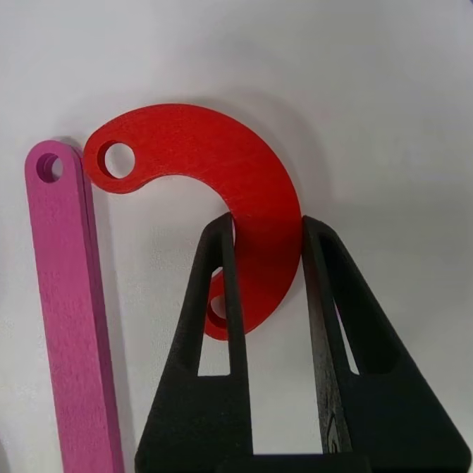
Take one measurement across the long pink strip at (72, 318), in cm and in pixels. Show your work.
Real size ≈ 2.0 cm
Edges: (44, 322), (106, 315)
Size in pixels = √((106 - 44)² + (322 - 315)²) = 62 px
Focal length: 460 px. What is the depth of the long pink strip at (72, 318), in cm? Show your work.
Distance from the camera = focal length × real size / size in pixels = 460 × 2.0 / 62 = 14.8 cm
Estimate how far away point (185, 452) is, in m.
0.067
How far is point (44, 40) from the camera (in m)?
0.145
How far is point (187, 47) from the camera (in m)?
0.135
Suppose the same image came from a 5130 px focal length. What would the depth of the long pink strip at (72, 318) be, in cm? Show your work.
Distance from the camera = focal length × real size / size in pixels = 5130 × 2.0 / 62 = 165.5 cm
